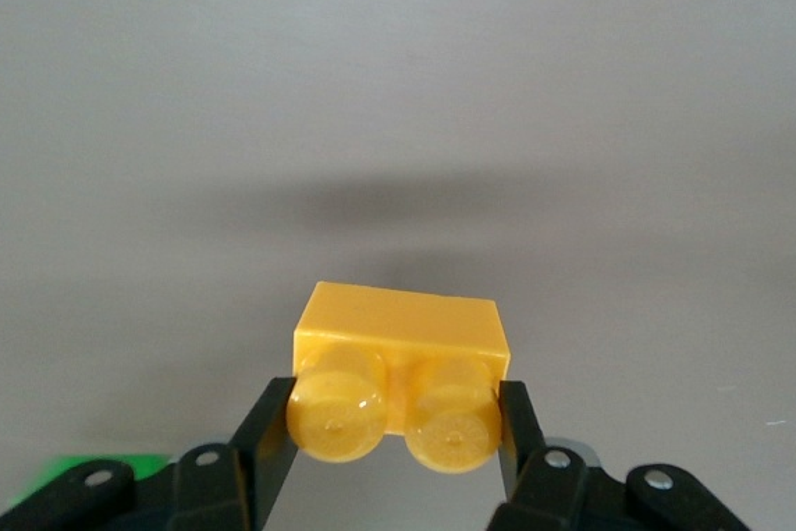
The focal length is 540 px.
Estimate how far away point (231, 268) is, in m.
0.325
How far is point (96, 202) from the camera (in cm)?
30.8
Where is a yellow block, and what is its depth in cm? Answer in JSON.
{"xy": [397, 363], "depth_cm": 15.1}
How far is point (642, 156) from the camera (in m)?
0.339
